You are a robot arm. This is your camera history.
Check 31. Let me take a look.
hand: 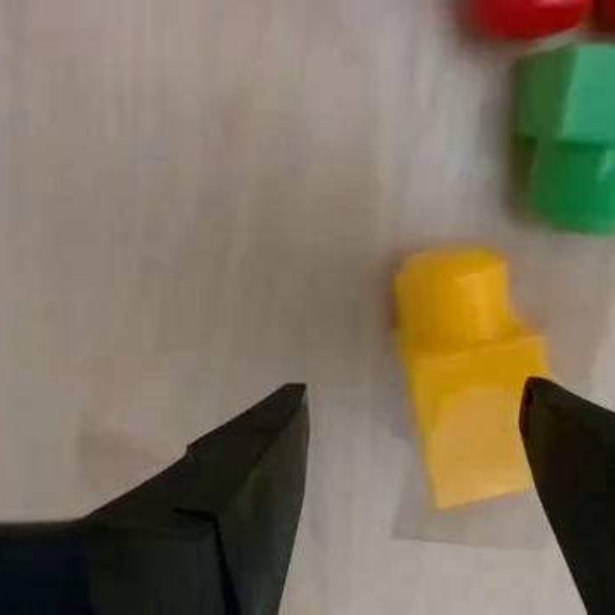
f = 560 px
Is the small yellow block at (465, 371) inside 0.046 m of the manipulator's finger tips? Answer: Yes.
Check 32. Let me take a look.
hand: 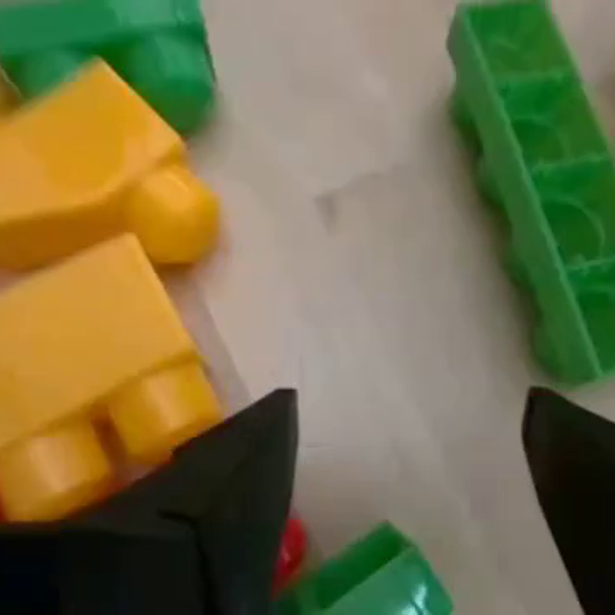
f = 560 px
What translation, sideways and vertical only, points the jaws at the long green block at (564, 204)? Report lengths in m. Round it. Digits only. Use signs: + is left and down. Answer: [-0.05, -0.02]
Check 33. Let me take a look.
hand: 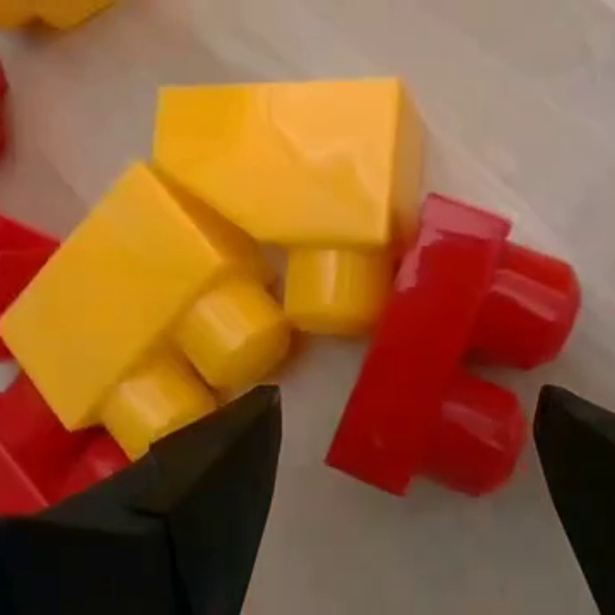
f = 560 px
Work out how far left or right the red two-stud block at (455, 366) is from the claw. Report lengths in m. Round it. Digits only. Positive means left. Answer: -0.01
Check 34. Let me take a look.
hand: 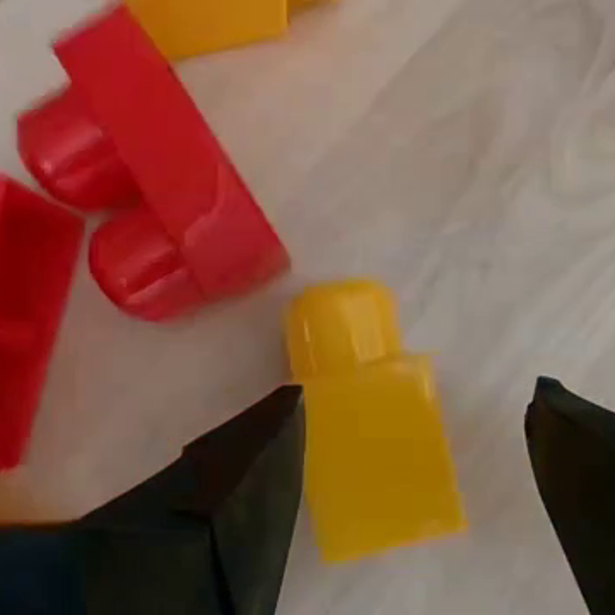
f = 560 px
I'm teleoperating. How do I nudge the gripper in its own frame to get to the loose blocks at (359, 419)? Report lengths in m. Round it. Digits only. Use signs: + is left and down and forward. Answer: [+0.01, +0.01, +0.00]
